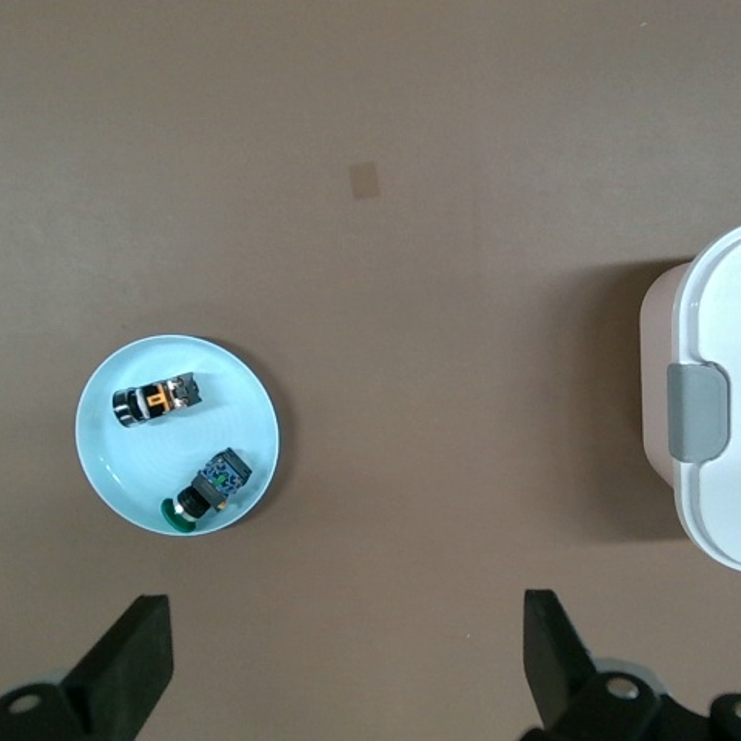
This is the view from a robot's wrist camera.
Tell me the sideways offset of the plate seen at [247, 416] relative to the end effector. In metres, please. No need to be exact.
0.12 m left.
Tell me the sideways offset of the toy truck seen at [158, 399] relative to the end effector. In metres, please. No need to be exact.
0.19 m left.
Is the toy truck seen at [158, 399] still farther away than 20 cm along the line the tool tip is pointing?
Yep.
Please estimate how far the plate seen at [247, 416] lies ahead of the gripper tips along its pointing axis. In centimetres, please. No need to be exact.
38 cm.
